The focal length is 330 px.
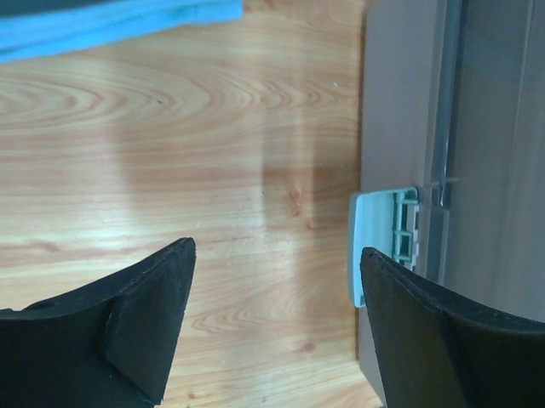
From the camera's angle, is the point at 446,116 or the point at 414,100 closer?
the point at 446,116

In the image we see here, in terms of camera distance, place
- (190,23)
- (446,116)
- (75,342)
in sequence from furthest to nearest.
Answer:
1. (190,23)
2. (446,116)
3. (75,342)

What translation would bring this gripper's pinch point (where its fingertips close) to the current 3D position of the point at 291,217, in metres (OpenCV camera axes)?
(0.014, -0.008, 0.180)

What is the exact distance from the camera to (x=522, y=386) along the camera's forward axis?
0.176 feet

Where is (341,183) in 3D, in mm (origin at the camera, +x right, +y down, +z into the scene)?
(66, -24, 341)

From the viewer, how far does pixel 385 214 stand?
0.252 m

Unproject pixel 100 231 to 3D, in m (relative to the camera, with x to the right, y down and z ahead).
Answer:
(-0.146, 0.020, 0.271)

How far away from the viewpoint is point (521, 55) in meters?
0.192

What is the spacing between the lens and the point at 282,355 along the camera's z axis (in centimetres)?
36.2

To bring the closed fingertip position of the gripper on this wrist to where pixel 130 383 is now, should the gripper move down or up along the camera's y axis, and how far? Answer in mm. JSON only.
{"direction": "down", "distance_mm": 29}

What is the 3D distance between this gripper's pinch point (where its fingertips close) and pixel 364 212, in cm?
11.4

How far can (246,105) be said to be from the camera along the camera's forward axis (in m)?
0.290

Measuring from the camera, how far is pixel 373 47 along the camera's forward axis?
0.300m

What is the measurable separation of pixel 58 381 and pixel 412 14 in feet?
0.962

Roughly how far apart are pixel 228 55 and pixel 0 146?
0.183 meters

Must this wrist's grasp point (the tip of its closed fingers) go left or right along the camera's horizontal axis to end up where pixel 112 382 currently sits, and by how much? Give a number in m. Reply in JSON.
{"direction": "left", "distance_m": 0.039}

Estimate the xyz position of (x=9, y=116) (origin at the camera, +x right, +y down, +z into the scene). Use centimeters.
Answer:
(-19.1, -6.4, 23.4)

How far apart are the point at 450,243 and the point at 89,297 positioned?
0.229m

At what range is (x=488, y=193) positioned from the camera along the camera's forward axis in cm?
21.2

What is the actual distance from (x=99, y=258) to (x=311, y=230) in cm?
19.5

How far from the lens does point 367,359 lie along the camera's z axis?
0.381 metres

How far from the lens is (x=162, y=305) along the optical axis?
0.110 meters

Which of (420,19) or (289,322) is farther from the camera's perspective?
(289,322)

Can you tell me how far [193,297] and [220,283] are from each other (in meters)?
0.028

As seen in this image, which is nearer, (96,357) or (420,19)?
(96,357)

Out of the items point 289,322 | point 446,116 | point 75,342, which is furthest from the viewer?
point 289,322

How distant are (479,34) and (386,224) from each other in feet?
0.456
